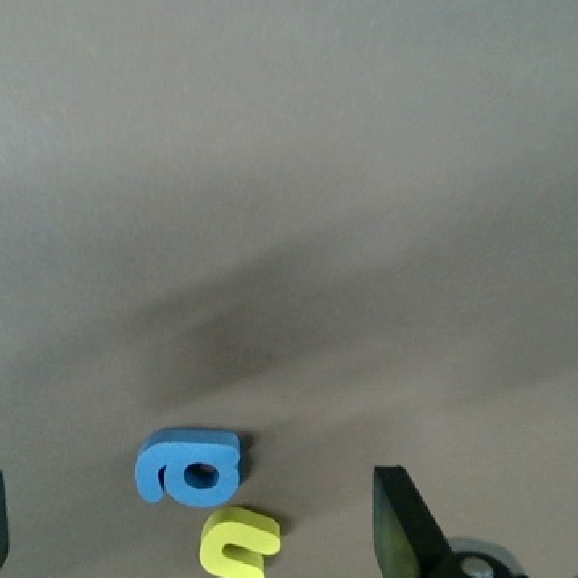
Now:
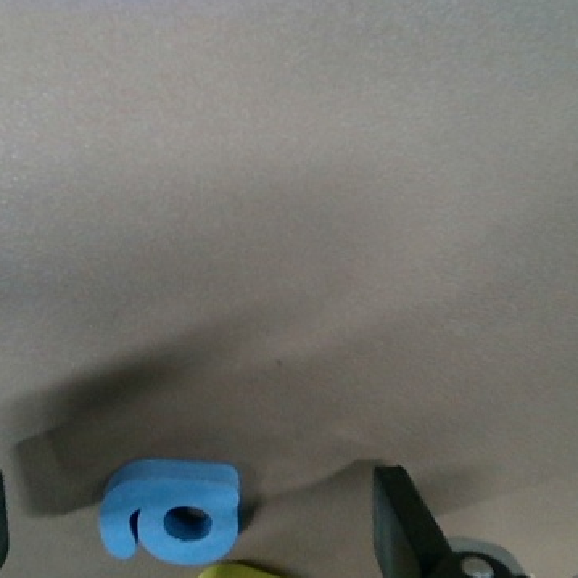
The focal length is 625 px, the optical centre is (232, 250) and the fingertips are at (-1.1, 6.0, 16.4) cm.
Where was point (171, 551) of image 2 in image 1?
[189, 497]
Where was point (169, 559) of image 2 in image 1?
[188, 503]
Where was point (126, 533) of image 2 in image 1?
[155, 483]
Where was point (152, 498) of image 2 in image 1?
[174, 457]
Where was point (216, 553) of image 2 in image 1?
[223, 498]
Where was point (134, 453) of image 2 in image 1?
[152, 412]
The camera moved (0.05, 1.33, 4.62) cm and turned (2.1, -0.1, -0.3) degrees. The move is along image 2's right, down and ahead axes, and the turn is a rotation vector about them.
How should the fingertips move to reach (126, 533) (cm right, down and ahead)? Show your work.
Match in image 1: (155, 483)
Lens distortion: small
Corrected for the turn = (155, 483) rotated by (-2.1, 0.1, 0.3) degrees = (154, 509)
Disparity in x = 154 - 126 = 28 px
Pixels from centre = 154 - 232 = -78 px
Depth = (focal length × move right - pixels from centre × move ahead) / disparity = (625 × 0.05 - (-78) × 4.62) / 28 = (31.25 - (-360.36)) / 28 = 391.61 / 28 = 14.0 cm
Right of the camera = (x - centre x) × depth / focal length = (126 - 232) × 14.0 / 625 = -2.4 cm
Down from the camera = (y - centre y) × depth / focal length = (533 - 250) × 14.0 / 625 = 6.3 cm
From the fingertips = (right, down, depth) - fingertips = (-2.4, 6.3, 14.0) - (-1.1, 6.0, 16.4) = (-1.3, 0.3, -2.4) cm
Between the fingers? yes
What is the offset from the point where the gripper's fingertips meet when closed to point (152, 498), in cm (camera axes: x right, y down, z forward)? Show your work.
Match in image 1: (174, 457)
Lens distortion: small
Corrected for the turn = (174, 457) rotated by (-2.1, 0.1, 0.3) degrees = (173, 482)
Disparity in x = 173 - 152 = 21 px
Pixels from centre = 173 - 232 = -59 px
Depth = (focal length × move right - pixels from centre × move ahead) / disparity = (625 × 0.05 - (-59) × 4.62) / 21 = (31.25 - (-272.58)) / 21 = 303.83 / 21 = 14.5 cm
Right of the camera = (x - centre x) × depth / focal length = (152 - 232) × 14.5 / 625 = -1.9 cm
Down from the camera = (y - centre y) × depth / focal length = (498 - 250) × 14.5 / 625 = 5.8 cm
From the fingertips = (right, down, depth) - fingertips = (-1.9, 5.8, 14.5) - (-1.1, 6.0, 16.4) = (-0.8, -0.2, -1.9) cm
Between the fingers? yes
